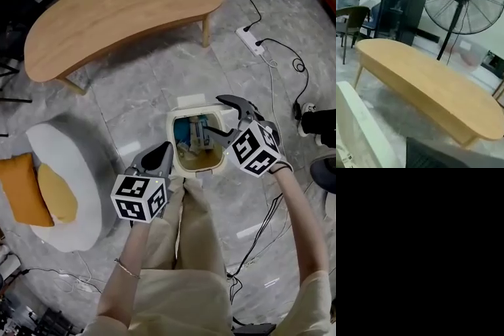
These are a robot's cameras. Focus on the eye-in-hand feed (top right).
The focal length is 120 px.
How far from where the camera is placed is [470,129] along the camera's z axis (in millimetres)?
465

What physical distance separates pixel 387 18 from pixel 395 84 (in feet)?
3.493

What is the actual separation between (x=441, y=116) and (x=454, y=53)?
46.29 inches

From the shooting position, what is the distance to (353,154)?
0.235 meters

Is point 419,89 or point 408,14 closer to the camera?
point 419,89

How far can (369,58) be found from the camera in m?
0.609

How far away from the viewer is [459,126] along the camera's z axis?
52.9 centimetres

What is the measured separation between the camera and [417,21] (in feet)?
4.969

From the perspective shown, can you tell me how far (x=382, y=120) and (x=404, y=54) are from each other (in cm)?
50.4

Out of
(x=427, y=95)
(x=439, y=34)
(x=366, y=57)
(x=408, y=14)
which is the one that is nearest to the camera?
(x=427, y=95)

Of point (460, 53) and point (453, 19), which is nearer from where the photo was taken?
point (453, 19)

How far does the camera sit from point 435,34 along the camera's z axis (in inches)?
74.24

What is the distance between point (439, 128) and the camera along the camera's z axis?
58.3 centimetres

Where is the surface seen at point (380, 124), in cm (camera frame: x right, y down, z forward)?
(-26.6, 29.6, 81.3)

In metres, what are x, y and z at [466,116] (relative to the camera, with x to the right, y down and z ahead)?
(0.189, 0.127, 0.513)

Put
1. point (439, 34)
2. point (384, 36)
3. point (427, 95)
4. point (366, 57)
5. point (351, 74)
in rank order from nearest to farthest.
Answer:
point (427, 95), point (366, 57), point (351, 74), point (384, 36), point (439, 34)

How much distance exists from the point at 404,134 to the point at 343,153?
0.642m

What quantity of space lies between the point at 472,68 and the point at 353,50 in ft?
5.376

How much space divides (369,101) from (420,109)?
52.7 centimetres

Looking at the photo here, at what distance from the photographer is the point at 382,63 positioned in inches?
22.99

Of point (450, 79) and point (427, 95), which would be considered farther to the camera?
point (450, 79)

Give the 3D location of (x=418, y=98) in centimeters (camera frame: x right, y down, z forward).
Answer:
(-0.6, 6.7, 58.7)

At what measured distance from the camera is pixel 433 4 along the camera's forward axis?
1.184m
